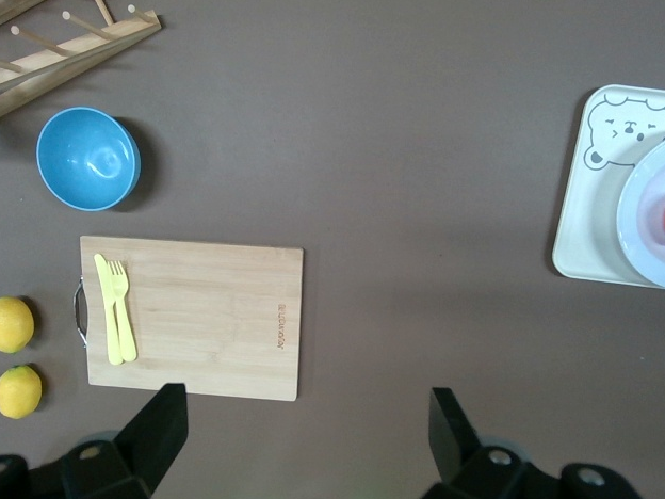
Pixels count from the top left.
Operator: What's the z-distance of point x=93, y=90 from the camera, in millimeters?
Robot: 584 millimeters
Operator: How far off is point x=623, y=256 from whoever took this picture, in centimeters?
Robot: 58.4 centimeters
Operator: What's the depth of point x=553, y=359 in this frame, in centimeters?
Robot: 61.7 centimeters
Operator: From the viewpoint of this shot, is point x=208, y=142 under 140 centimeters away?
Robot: yes
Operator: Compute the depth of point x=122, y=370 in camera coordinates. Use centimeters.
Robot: 64.2 centimeters
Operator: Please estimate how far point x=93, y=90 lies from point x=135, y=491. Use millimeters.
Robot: 644 millimeters
